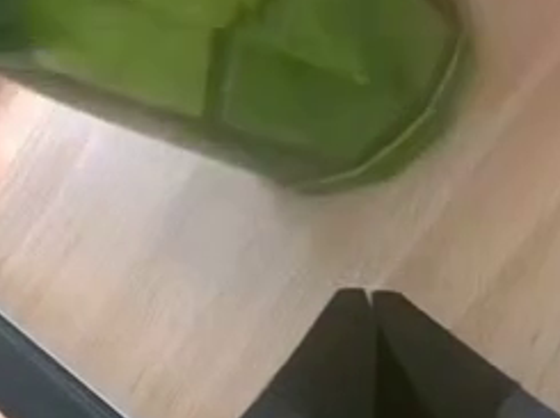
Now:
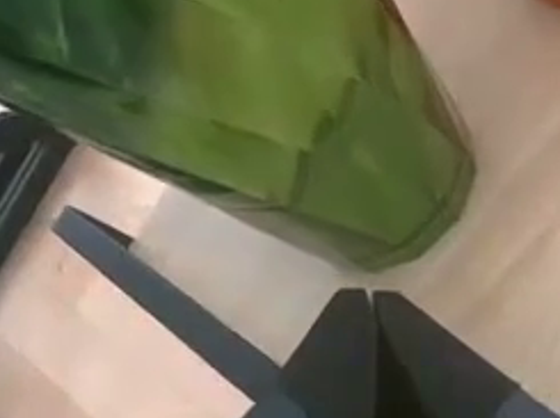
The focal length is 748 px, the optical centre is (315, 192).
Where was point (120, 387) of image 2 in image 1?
out of view
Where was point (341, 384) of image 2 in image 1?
on the gripper
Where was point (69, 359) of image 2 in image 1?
out of view
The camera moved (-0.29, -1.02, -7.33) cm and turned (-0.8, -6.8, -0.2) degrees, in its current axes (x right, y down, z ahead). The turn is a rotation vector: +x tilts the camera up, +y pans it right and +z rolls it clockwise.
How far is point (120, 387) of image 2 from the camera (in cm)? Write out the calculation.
In image 1: out of view, so can't triangulate
Depth ≈ 47.4 cm
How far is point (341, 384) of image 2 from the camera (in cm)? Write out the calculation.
In image 1: it moves with the camera, so can't triangulate
Depth ≈ 7.2 cm
